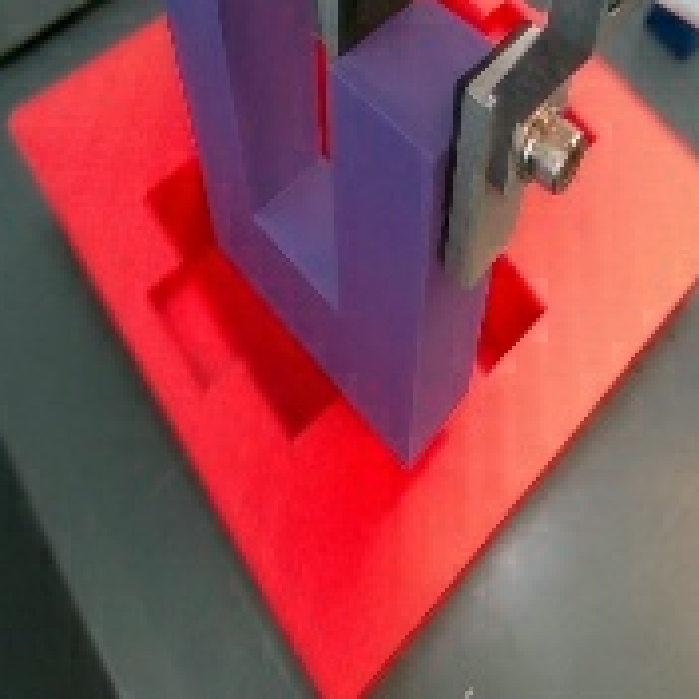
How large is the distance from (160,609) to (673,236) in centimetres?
23.9

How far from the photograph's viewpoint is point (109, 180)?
0.260 meters

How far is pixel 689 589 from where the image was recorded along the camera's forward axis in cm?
25.7

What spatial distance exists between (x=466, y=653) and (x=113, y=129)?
220 mm

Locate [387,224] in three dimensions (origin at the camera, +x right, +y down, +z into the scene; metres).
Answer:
(0.009, -0.022, 0.142)

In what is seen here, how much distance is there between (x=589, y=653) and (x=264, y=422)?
0.148m

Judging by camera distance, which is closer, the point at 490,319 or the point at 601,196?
the point at 601,196

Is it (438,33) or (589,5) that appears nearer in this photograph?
(589,5)

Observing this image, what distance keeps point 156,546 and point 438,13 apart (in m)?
0.198

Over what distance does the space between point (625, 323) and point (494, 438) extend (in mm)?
66

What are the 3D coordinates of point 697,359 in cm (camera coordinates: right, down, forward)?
(16.9, 0.4, 29.3)

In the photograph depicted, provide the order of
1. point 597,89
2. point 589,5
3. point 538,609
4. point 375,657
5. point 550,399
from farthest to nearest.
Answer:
point 597,89 > point 538,609 > point 550,399 > point 375,657 > point 589,5

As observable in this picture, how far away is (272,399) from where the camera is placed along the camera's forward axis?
0.912 ft

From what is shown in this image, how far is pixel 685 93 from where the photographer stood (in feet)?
1.157

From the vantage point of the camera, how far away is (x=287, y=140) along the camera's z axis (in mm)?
199

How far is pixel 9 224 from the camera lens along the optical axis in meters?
0.316

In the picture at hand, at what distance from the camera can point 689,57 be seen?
1.189ft

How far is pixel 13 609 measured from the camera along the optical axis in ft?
0.735

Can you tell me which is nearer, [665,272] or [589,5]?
[589,5]

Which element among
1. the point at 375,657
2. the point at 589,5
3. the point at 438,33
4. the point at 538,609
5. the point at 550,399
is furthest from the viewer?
the point at 538,609

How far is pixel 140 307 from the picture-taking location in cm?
24.0

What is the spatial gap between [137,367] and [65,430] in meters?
0.036

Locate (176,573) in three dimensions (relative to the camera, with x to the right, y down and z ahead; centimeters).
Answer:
(-7.0, 6.8, 25.8)
